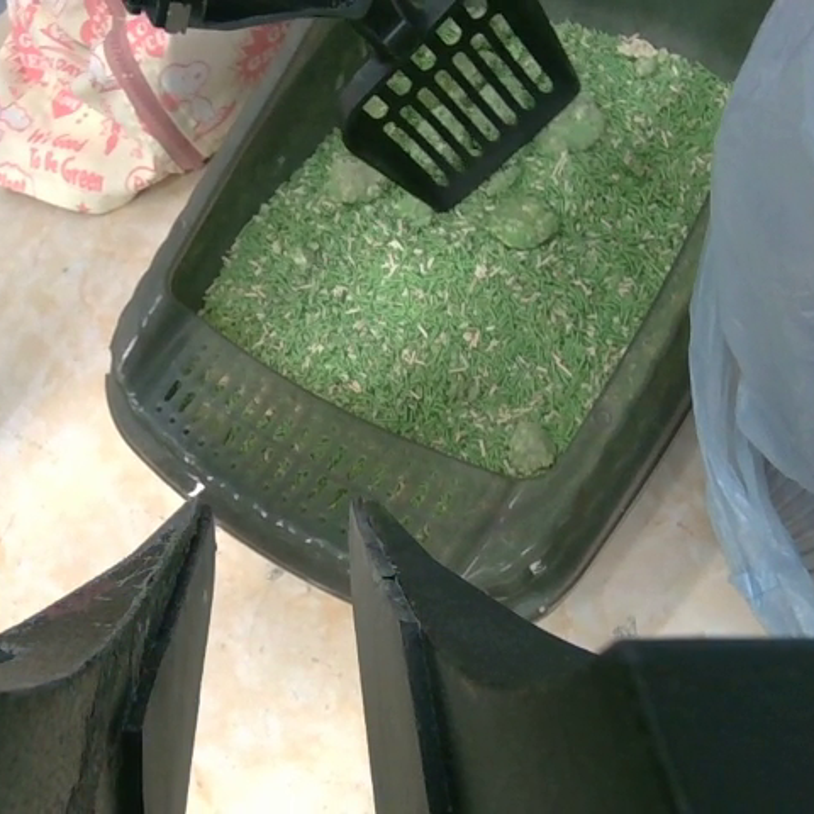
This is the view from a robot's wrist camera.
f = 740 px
Which half of the photo would you search to find the part of the litter box @ (231, 431), right or left? -> left
With the gripper at the image centre, which of its sides is more likely to bump the litter box @ (231, 431), left or right? -> left
